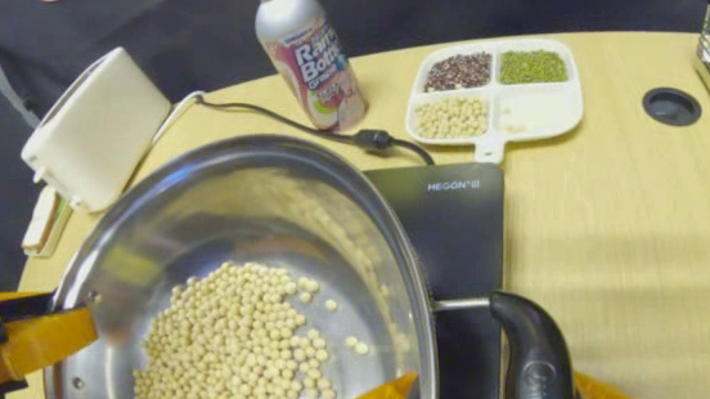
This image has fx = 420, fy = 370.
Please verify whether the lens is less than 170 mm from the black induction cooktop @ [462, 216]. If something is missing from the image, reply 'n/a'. No.
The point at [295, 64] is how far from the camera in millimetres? From where the picture was taken, the point at [295, 64] is about 363 mm away.
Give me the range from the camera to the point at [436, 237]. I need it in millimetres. Seen from the camera, the point at [436, 237] lies at a depth of 241 mm.
